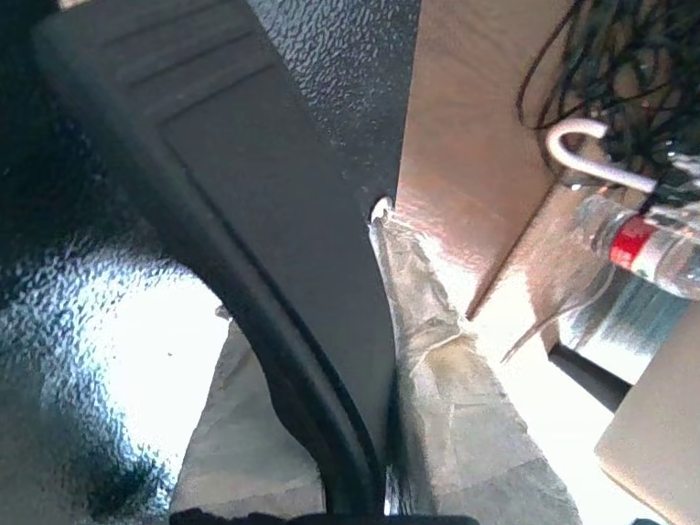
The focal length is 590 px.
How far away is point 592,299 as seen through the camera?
0.981 metres

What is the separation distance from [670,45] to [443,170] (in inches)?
12.30

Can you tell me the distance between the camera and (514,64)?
0.603m

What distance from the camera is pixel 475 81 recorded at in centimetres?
57.7

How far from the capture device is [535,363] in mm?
970

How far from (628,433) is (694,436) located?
0.081 meters

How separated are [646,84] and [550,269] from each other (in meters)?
0.259

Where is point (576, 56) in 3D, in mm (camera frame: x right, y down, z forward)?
(231, -213, 637)

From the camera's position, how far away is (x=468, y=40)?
54.8 cm

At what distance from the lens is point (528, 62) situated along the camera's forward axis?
2.012 feet

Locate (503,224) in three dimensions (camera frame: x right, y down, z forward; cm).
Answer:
(18.0, -4.5, 72.7)

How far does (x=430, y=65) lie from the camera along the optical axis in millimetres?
527

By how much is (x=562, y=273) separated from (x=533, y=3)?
16.39 inches

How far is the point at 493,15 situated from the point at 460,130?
10.7cm

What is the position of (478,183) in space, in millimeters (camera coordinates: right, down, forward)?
(136, -85, 655)

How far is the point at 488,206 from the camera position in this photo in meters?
0.688

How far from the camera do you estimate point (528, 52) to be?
1.986 feet
